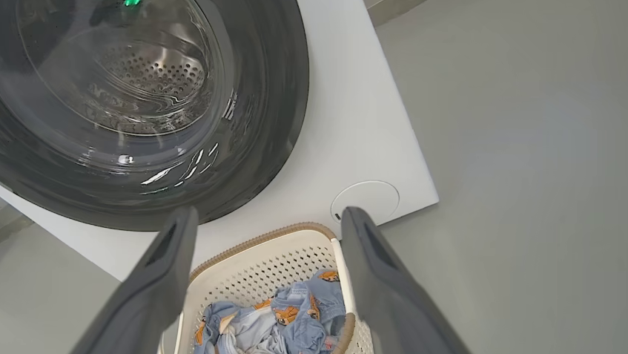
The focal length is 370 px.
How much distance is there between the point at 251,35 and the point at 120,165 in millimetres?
270

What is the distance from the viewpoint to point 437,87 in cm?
81.7

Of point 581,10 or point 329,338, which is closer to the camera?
point 329,338

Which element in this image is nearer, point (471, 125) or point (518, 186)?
point (518, 186)

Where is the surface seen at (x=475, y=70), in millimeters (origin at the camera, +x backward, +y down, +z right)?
(-801, -220, 329)

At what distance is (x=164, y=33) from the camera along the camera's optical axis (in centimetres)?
40.4

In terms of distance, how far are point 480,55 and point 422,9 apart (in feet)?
1.10

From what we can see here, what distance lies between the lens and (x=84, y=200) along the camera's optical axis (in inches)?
18.62

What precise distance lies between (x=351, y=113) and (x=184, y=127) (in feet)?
0.73

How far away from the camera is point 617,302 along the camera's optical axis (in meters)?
0.44

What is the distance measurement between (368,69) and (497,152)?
0.32 m

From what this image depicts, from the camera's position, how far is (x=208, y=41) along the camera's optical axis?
1.330 ft

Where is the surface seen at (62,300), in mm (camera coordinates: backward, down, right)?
(-919, 341, -683)

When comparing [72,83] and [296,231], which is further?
[296,231]

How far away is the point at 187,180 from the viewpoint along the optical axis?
471 millimetres

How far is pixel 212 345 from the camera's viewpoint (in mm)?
504

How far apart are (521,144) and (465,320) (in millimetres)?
302

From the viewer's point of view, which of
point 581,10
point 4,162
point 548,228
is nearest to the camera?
point 4,162

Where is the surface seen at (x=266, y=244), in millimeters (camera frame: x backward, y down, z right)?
(-569, 105, -75)

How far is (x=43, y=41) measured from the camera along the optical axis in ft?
1.25

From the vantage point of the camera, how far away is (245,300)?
613mm

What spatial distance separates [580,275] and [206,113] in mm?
490

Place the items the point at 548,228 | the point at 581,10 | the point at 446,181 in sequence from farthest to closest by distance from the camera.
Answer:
the point at 581,10
the point at 446,181
the point at 548,228
